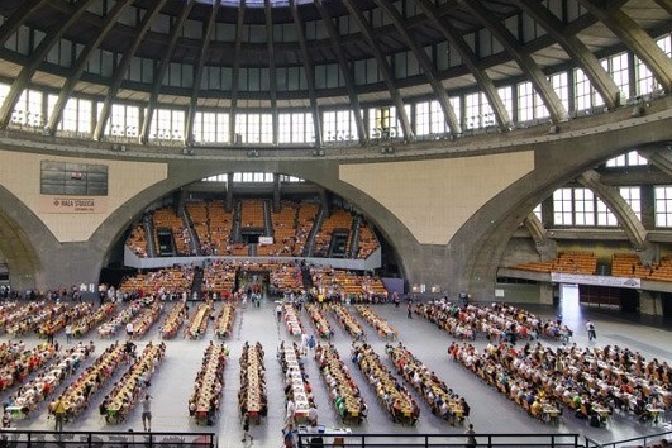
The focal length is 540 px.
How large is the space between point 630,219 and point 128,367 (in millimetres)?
32006

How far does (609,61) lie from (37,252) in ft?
126

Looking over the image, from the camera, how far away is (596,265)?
40707mm

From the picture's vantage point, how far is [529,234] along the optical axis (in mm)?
42783

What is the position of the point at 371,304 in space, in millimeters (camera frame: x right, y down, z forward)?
(2247, 5524, 38448)

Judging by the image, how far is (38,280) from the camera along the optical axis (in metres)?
35.3

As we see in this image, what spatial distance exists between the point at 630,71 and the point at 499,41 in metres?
7.26

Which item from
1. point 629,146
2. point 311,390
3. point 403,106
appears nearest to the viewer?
point 311,390

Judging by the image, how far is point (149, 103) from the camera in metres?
39.1

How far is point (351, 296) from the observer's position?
38172mm

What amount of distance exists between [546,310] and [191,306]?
23.8m

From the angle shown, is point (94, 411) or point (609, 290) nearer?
point (94, 411)

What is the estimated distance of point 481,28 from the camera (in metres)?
36.8

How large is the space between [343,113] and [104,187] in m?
20.2

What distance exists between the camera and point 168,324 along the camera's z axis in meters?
26.6

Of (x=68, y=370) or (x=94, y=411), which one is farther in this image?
(x=68, y=370)

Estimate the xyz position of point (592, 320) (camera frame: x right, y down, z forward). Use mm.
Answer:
(15167, 5735, 35511)

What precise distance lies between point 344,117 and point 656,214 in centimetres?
2230

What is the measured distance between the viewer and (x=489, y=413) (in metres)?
17.9

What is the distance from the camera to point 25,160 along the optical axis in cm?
3340

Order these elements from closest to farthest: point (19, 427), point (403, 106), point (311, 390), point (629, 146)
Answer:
1. point (19, 427)
2. point (311, 390)
3. point (629, 146)
4. point (403, 106)

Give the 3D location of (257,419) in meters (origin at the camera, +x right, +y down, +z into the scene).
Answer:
(-2.39, 5.78, 16.08)
